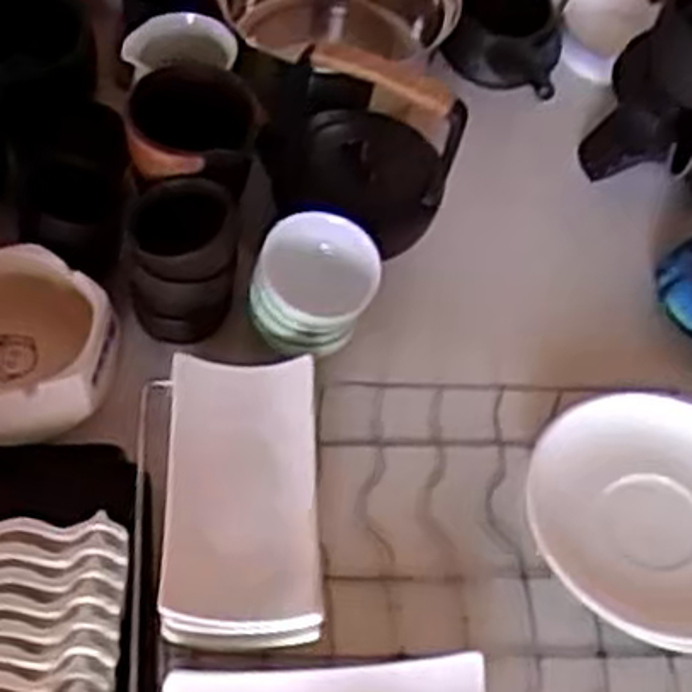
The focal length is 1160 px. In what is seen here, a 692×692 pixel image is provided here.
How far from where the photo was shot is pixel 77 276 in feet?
2.193

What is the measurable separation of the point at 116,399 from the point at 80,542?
0.113 metres

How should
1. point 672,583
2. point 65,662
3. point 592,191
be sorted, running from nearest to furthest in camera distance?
point 65,662
point 672,583
point 592,191

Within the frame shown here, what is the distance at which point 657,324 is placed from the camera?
752mm

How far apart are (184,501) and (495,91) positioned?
440 mm

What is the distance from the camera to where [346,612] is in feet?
2.050

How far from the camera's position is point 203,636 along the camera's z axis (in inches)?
21.87

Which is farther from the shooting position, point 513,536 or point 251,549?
point 513,536

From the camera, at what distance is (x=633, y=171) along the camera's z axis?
827mm

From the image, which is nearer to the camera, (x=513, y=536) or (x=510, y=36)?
(x=513, y=536)

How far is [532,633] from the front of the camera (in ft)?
2.058

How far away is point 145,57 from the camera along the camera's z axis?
76.1 centimetres

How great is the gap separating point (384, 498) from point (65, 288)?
221 millimetres

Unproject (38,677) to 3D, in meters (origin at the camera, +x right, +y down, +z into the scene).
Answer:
(-0.143, 0.154, 0.539)

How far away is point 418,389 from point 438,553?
97mm

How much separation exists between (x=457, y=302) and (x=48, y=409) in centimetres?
29.2

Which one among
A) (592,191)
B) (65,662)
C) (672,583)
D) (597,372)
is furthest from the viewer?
(592,191)

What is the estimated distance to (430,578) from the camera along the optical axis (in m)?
0.636

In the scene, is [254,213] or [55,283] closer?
[55,283]

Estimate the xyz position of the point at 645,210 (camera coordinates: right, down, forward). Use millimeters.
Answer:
(208, -95, 818)

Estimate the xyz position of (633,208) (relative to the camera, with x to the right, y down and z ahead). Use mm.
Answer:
(200, -96, 820)

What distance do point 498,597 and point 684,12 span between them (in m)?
0.409

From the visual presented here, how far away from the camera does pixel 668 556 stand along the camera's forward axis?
2.092 feet
